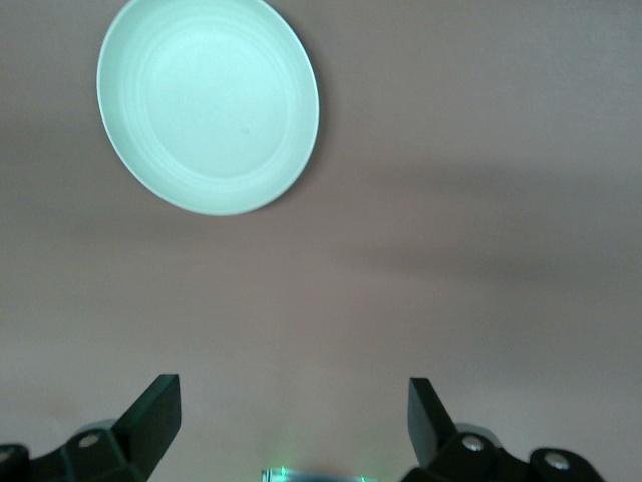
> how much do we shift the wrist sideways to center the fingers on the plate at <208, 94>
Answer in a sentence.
To line the gripper up with the plate at <208, 94>, it needs to move 10.6 centimetres to the left.
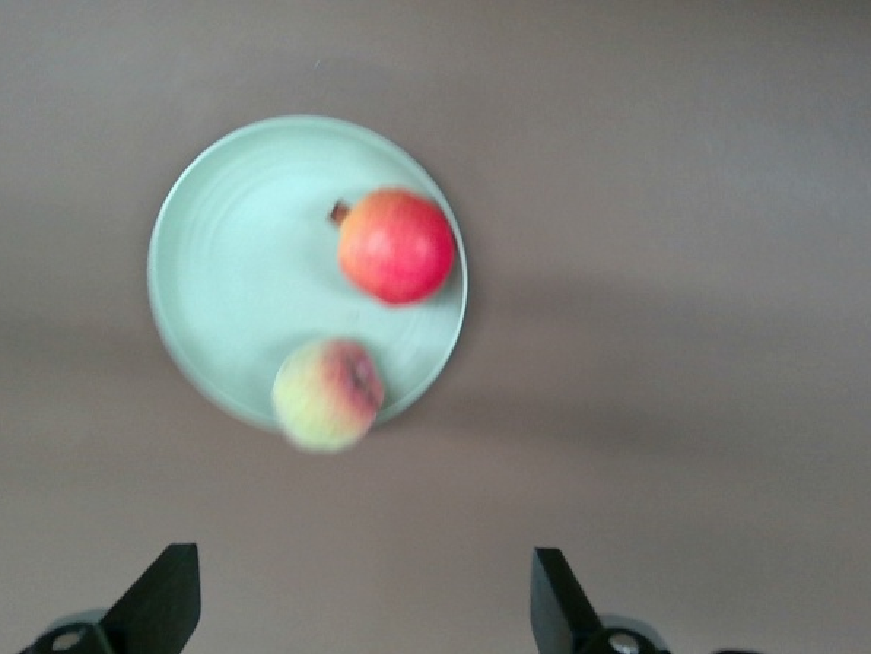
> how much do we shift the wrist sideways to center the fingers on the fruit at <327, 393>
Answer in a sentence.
To line the gripper up with the fruit at <327, 393>, it needs to move 4.1 centimetres to the left.
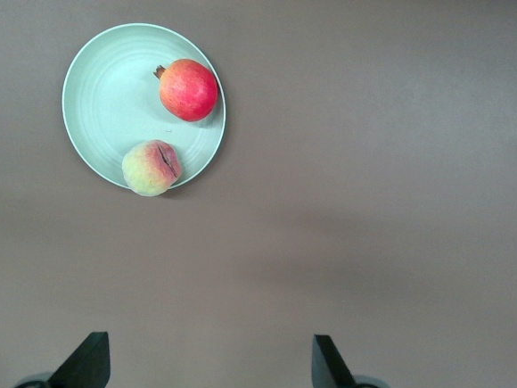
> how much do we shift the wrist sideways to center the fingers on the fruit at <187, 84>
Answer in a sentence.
To line the gripper up with the fruit at <187, 84>, it needs to move 4.8 centimetres to the left.
